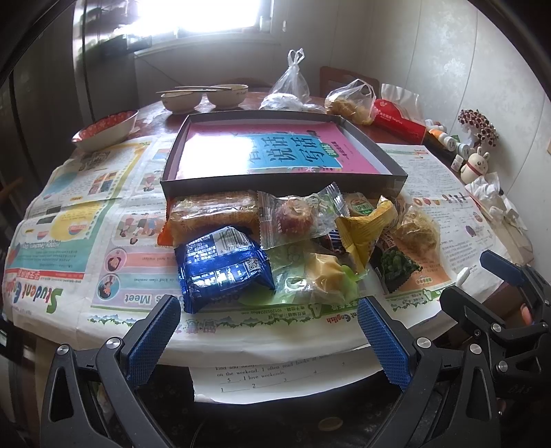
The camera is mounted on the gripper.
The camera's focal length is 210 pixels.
<question>Taking 12 cm as the threshold, is the orange-wrapped cake at <214, 214> beyond it from the camera?</question>
<answer>Yes.</answer>
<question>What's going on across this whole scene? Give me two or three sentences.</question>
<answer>A group of shiny wrapped packets sits on a table covered with a colourful printed cloth, next to a shallow box with a pink and teal inside. Behind them are some bowls and tied plastic bags, with a bright window at the back. Black gripper parts reach in from the bottom and right edges.</answer>
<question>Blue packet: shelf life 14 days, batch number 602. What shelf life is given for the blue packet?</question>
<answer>14 days</answer>
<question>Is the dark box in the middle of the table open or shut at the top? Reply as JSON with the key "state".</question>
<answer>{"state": "open"}</answer>
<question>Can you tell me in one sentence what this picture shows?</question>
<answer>A black robotic gripper is held over a round table with a patterned cloth, where wrapped snack packets lie in front of a dark, open-topped box.</answer>
